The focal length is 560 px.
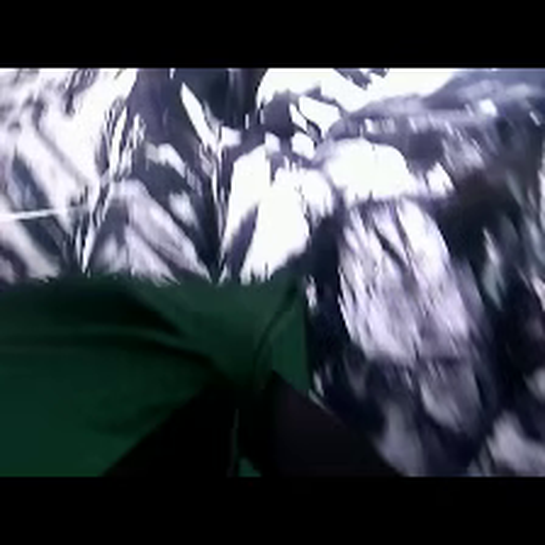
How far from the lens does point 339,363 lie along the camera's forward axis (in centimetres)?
31.0

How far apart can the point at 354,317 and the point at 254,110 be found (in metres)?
0.121

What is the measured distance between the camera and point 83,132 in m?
0.306

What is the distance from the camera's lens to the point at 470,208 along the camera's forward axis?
0.276m

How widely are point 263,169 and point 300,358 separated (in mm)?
106

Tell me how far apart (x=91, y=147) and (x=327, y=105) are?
129 mm

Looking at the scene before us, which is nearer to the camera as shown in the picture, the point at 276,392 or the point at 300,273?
the point at 276,392

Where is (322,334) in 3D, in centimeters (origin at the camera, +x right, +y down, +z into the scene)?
(4.7, 1.7, 30.8)

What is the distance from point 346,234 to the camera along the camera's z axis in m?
0.291

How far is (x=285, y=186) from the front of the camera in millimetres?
292

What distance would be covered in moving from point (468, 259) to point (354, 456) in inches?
8.13

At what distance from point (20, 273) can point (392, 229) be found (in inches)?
8.54

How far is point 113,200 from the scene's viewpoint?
31.2cm

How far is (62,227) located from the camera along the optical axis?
12.70 inches

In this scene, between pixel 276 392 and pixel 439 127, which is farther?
pixel 439 127

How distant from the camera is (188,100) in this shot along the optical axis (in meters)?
0.291

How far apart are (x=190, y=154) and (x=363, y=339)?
136 mm

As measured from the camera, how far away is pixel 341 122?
278mm

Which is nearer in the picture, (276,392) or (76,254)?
(276,392)

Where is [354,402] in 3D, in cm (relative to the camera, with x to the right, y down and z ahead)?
(6.6, 5.6, 31.5)

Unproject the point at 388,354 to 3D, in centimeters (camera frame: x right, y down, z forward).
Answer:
(8.2, 2.8, 30.3)
